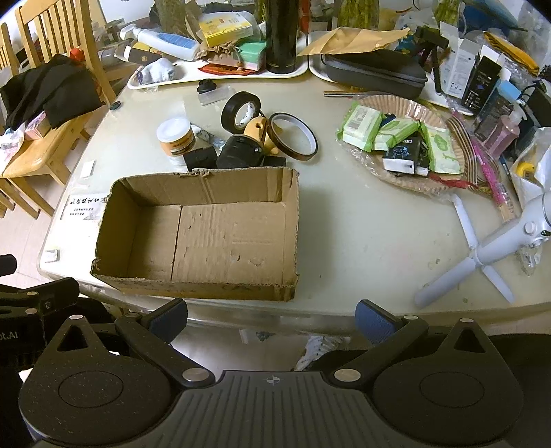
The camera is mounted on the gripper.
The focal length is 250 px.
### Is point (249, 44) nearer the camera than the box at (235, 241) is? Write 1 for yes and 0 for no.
0

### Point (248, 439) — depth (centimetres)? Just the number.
3.7

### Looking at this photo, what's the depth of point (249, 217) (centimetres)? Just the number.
33.8

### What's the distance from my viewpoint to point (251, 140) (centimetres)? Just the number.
32.6

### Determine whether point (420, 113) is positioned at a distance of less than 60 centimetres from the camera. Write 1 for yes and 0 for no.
1

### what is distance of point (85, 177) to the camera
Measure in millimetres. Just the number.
385

